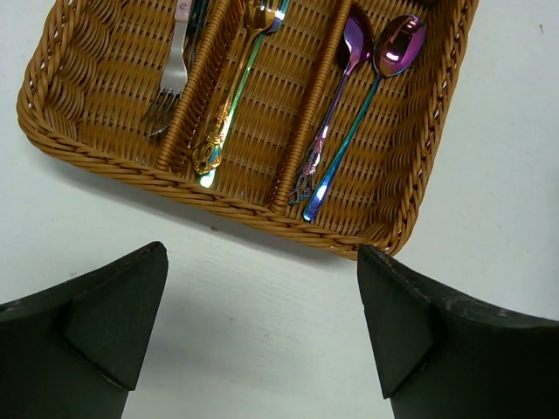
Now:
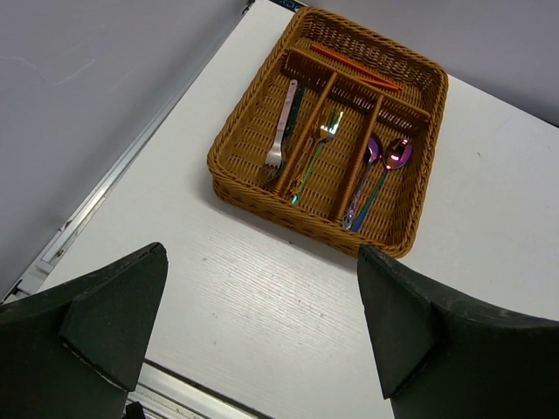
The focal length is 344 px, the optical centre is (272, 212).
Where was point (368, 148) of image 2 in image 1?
[343, 43]
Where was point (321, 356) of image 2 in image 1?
[266, 395]
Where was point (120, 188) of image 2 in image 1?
out of view
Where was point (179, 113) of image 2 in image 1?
out of view
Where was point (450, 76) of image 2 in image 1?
out of view
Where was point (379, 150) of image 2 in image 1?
[366, 42]
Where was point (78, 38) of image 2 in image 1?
out of view
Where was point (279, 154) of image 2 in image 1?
[181, 70]
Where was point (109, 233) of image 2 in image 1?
out of view
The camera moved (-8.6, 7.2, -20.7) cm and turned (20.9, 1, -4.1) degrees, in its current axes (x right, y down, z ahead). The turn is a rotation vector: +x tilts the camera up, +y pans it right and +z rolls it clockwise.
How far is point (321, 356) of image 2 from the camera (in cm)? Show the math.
Same point in image 1: (266, 395)
Lens distortion: small
Without the rotation = (266, 395) rotated by (-20.9, -1, 4.1) degrees = (234, 605)
Parallax in y = 605 - 356 = 249 px
Pixels from centre = 605 - 212 = 393 px
Depth = (focal length * move down - pixels from centre * move ahead) / parallax = (344 * 7.2 - 393 * (-20.7)) / 249 = (2476.8 - (-8135.1)) / 249 = 10611.9 / 249 = 42.6 cm
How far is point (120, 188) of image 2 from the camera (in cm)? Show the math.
Same point in image 1: out of view, so can't triangulate
Depth ~ 46.1 cm
